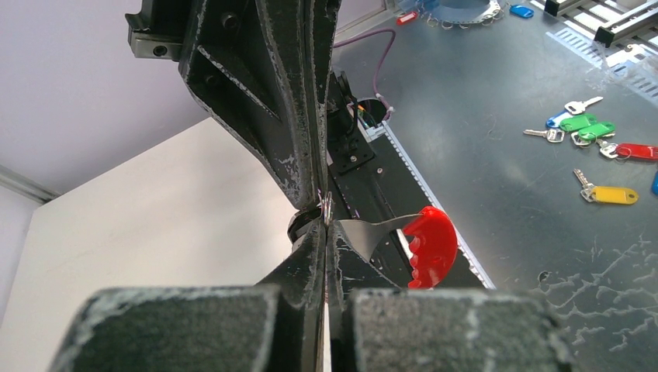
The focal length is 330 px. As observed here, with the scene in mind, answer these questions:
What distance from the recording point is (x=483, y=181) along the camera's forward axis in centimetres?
49.6

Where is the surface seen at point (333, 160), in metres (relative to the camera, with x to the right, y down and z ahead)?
(0.004, -0.048, 0.603)

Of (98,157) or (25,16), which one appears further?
(98,157)

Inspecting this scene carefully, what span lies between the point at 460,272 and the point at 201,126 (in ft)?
2.157

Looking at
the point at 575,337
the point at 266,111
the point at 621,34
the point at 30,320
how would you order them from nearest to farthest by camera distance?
1. the point at 266,111
2. the point at 575,337
3. the point at 621,34
4. the point at 30,320

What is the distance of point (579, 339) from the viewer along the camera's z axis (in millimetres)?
364

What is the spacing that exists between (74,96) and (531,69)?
0.935 metres

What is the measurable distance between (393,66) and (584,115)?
350 millimetres

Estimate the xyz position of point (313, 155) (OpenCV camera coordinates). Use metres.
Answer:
(-0.007, -0.013, 0.133)

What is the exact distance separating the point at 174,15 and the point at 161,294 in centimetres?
14.7

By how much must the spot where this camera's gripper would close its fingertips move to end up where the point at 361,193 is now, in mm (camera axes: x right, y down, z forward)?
(53, -8, 404)

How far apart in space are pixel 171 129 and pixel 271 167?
2.738 feet

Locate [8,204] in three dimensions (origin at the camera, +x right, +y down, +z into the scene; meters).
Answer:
(-0.785, 0.041, 0.806)

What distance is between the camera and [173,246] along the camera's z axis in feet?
2.076

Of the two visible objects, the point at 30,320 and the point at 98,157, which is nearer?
the point at 30,320

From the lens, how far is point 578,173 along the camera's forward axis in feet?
1.495

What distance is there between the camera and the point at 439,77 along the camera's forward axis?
634 millimetres

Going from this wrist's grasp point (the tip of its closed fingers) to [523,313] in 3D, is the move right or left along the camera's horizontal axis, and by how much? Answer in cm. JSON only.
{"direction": "right", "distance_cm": 2.0}

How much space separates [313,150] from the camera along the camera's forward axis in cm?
13.3

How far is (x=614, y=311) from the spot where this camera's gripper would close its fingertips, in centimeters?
40.3

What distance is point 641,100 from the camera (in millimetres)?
483

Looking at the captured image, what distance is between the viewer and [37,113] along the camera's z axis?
73.7 cm

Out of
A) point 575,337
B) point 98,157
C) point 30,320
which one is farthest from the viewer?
point 98,157

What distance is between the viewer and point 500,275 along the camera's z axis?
42.3 cm

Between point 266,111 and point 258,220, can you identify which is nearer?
point 266,111

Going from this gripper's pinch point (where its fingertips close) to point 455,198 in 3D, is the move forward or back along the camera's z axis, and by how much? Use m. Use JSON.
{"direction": "forward", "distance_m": 0.348}

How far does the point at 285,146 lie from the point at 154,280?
589 mm
